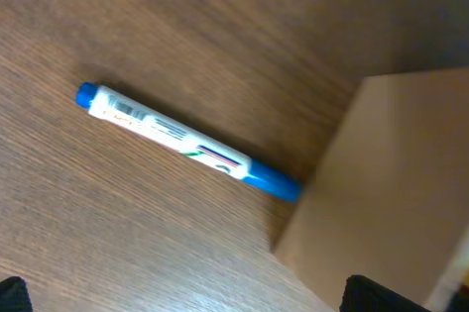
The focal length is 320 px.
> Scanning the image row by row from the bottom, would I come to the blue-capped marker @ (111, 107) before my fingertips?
no
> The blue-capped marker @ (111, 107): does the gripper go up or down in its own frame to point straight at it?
up
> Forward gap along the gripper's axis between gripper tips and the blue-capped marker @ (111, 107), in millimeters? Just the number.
89
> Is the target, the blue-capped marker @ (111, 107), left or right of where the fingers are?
left
